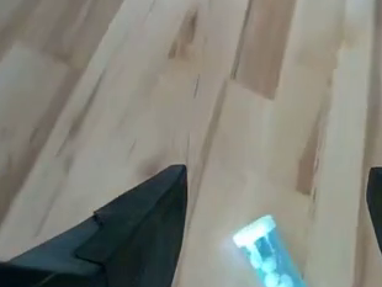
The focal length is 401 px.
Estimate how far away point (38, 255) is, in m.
0.060
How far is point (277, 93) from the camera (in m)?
0.318
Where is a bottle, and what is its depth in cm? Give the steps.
Pixel: (271, 270)
Opposite edges: (262, 281), (296, 264)
Span in pixels = sqrt((296 - 262)**2 + (281 - 264)**2) = 38 px
Physical span ~ 2.4 cm
Distance from the camera = focal length * physical span / span in pixels = 401 * 2.4 / 38 = 25.3 cm
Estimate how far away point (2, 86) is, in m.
0.231
